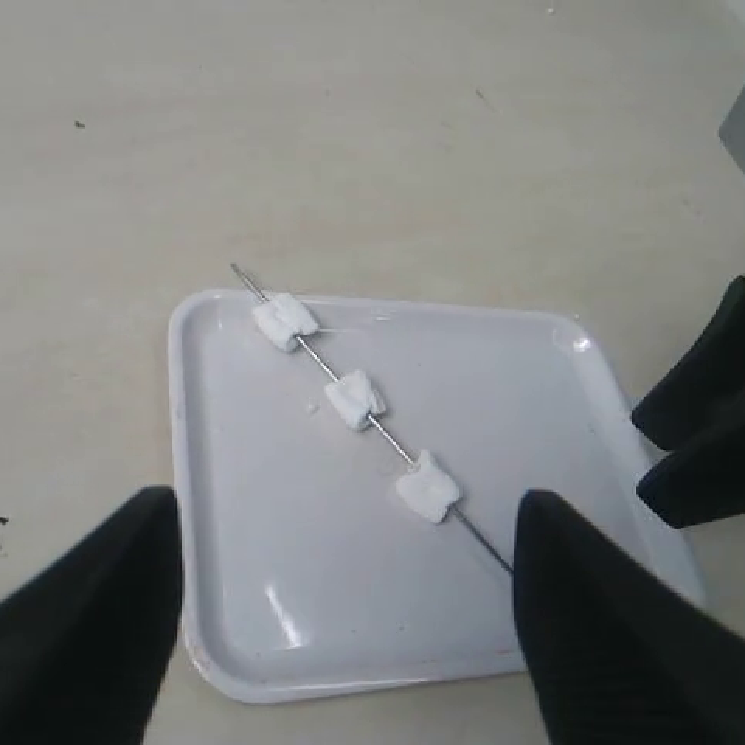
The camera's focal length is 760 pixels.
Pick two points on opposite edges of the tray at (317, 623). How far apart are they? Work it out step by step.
Real size ~ 19.9 cm
Opposite edges: (409, 302), (451, 680)
Size in pixels = sqrt((451 - 409)**2 + (680 - 302)**2) = 380 px
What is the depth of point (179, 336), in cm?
37.4
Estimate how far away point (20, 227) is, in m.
0.390
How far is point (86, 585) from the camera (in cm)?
8.6
